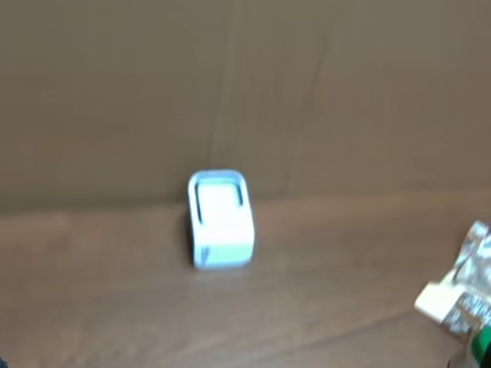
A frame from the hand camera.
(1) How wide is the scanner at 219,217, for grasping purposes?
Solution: 9.5 centimetres
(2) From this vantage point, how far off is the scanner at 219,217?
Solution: 66.2 centimetres
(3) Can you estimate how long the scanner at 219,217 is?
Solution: 15.2 centimetres
